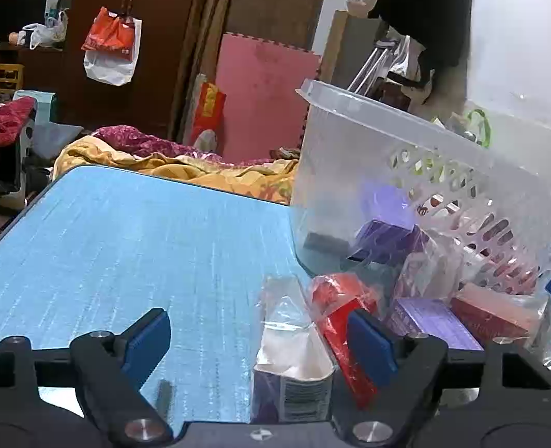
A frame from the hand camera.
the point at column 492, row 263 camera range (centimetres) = 27
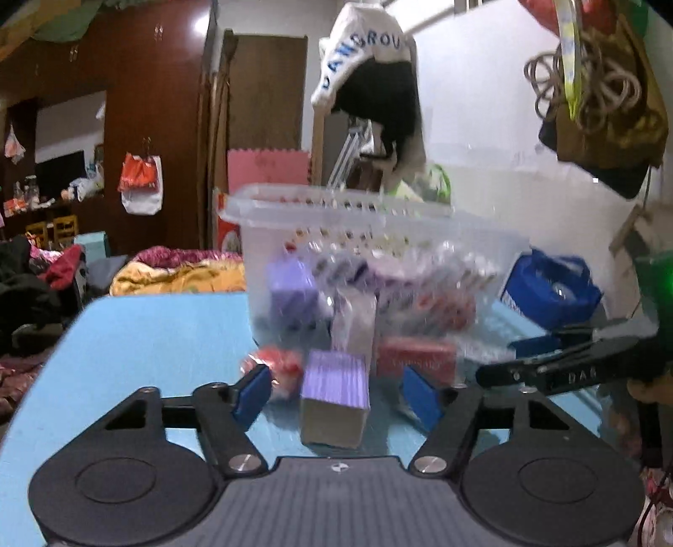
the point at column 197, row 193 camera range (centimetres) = 210
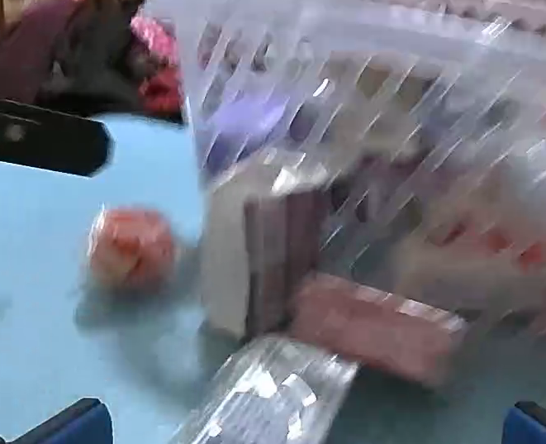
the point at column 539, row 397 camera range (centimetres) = 21
